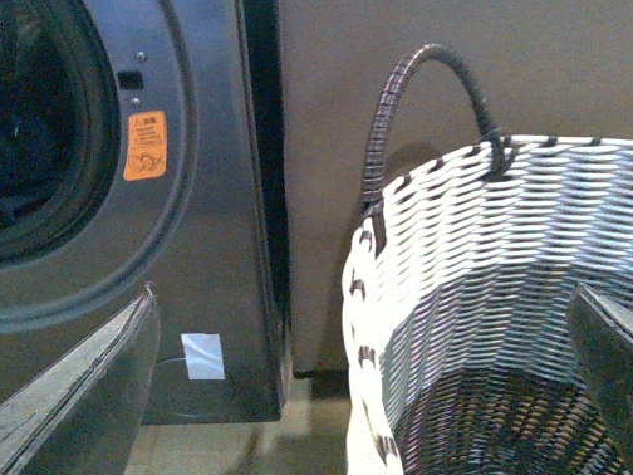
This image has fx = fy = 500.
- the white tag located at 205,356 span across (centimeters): 4.2
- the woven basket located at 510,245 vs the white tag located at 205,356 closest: woven basket
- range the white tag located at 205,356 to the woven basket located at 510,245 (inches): 12.7
